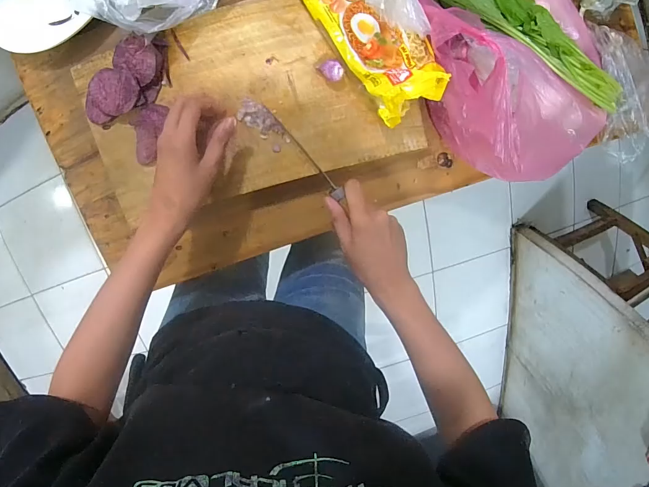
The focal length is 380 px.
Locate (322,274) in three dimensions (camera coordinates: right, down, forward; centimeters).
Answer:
(-0.4, 5.1, 62.2)

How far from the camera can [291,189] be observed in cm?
50.6

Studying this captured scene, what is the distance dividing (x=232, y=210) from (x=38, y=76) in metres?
0.34

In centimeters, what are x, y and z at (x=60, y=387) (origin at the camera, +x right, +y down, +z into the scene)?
(-25.2, 13.9, 28.4)

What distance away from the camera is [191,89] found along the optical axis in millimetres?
397

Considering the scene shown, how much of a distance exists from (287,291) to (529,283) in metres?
1.19

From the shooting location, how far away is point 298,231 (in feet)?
1.76

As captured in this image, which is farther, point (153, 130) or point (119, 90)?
point (153, 130)

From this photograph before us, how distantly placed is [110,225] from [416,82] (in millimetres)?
432

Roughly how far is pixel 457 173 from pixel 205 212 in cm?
36.2

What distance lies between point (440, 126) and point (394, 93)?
0.12 meters

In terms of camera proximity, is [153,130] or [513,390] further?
[513,390]

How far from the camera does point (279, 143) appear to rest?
440mm

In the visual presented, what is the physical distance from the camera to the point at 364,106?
1.440ft

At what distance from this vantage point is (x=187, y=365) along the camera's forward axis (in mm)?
382

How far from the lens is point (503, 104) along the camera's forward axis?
0.33 metres

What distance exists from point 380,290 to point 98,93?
0.40 meters

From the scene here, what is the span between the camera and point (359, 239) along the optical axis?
42.8 cm

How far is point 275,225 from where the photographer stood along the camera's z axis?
1.708 feet

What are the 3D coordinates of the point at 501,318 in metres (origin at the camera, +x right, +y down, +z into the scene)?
(0.851, 0.323, 1.643)

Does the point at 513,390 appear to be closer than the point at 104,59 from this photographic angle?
No
